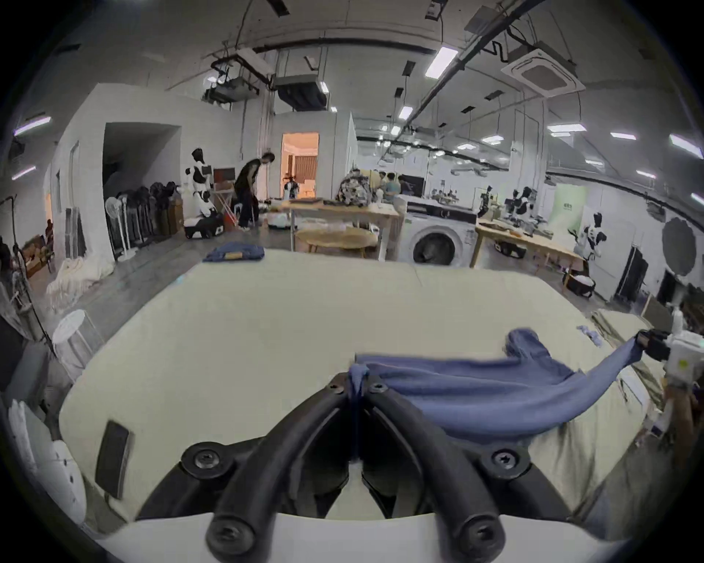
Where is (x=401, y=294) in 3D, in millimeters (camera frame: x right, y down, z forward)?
(177, 46, 736)

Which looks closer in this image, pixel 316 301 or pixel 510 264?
pixel 316 301

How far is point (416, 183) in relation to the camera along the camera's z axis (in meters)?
6.96

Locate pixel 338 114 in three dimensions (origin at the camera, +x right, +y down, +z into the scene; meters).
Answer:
(-0.409, -4.832, 4.774)

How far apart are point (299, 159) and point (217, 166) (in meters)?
2.54

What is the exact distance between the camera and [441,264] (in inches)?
62.92

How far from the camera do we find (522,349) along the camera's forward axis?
443mm

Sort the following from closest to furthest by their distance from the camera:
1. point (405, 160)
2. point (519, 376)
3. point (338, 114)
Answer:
point (519, 376)
point (338, 114)
point (405, 160)

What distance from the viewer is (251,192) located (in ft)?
10.62

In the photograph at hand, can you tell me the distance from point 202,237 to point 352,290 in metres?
3.39

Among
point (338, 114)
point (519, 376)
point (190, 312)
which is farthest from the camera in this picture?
point (338, 114)

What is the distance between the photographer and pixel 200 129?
308.7cm

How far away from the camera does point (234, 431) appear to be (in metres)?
0.26

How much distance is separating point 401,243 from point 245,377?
4.471 feet

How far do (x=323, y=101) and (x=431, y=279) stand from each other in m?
6.28

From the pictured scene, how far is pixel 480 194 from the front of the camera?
5674 mm

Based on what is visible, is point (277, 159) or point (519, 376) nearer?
point (519, 376)

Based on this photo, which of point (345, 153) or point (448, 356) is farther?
point (345, 153)

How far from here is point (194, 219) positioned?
2.73 metres

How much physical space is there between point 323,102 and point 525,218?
587.4cm

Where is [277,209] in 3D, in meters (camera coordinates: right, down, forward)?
(-0.547, -0.530, 1.404)

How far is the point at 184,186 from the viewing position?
8.030 feet

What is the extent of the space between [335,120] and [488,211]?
17.902ft
